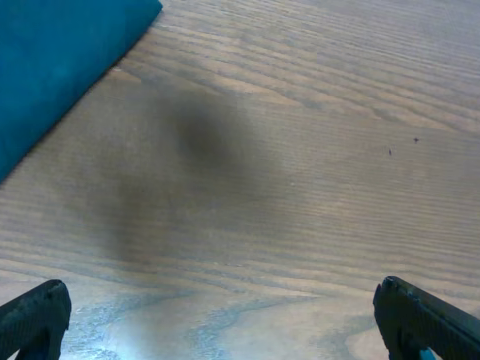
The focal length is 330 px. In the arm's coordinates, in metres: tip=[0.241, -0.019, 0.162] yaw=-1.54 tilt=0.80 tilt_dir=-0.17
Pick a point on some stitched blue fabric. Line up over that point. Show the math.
Stitched blue fabric: at (4, 58)
Going straight down, the gripper lands at: (176, 289)
Error right in the image ≈ -0.143 m
Error up in the image ≈ 0.165 m
Image right, in the arm's axes = (cos(yaw), sin(yaw)) = (cos(-1.54), sin(-1.54)) = (0.031, -1.000)
Image up, in the arm's axes = (-sin(yaw), cos(yaw)) = (1.000, 0.031)
Move = error right · image right + error up · image up = -0.143 · (0.031, -1.000) + 0.165 · (1.000, 0.031) = (0.161, 0.148) m
New position = tip + move = (0.241, -0.019) + (0.161, 0.148) = (0.402, 0.129) m
Length of the move = √(0.161² + 0.148²) = 0.219 m
Already lined up (within 0.02 m)? 0.219 ≥ 0.02, so no
